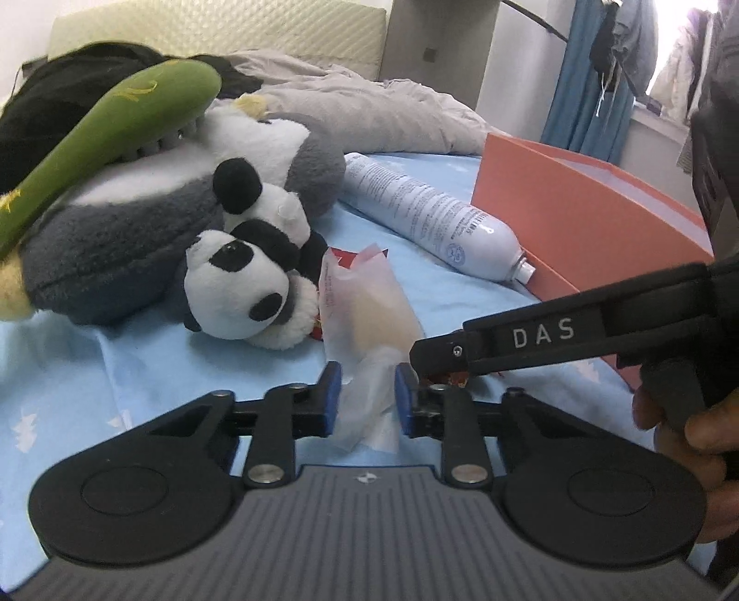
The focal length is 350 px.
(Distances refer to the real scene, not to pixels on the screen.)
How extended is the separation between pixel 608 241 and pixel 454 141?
460 millimetres

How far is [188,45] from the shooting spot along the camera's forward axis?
1.16 m

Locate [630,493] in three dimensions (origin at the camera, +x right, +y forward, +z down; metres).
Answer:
(0.050, 0.043, 0.039)

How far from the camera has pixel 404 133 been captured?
0.54 m

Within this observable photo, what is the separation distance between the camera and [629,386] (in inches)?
8.07

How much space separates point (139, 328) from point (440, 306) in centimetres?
20.9

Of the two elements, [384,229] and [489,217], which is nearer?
[489,217]

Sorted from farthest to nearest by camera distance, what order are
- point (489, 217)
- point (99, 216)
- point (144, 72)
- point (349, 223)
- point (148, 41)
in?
1. point (148, 41)
2. point (349, 223)
3. point (489, 217)
4. point (144, 72)
5. point (99, 216)

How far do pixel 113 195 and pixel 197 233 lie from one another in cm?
6.1

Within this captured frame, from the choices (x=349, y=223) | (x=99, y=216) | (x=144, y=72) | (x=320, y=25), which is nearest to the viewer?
(x=99, y=216)

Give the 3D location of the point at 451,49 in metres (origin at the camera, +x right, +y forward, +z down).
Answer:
(0.497, 1.665, -1.440)

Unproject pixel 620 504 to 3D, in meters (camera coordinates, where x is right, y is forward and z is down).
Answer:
(0.046, 0.041, 0.039)

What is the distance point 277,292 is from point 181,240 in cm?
7.5

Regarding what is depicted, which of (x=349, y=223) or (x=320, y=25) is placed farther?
(x=320, y=25)

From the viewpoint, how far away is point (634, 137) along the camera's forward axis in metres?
1.58

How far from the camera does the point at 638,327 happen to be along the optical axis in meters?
0.09

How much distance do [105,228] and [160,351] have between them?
0.08 m

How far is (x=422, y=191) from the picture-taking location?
0.31 m

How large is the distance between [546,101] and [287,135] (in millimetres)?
2353

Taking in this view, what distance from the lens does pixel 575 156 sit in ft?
1.26

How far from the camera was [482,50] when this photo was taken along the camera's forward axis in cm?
149.3

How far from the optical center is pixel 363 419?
0.479ft
